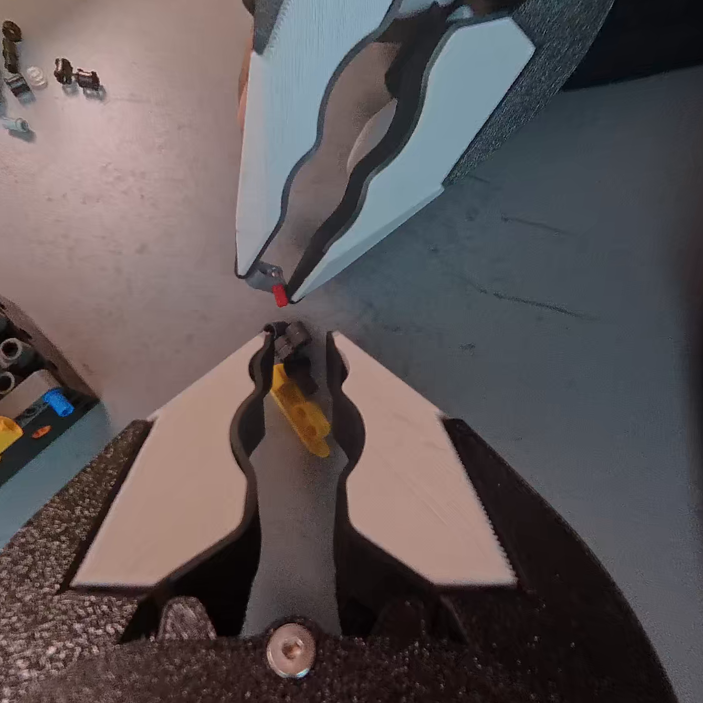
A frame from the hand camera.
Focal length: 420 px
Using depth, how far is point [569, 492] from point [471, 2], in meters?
0.167
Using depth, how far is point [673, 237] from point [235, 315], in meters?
0.194
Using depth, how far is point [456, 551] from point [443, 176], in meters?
0.116
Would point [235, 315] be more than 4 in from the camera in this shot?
yes
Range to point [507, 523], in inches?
2.9
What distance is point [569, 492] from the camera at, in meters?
0.168
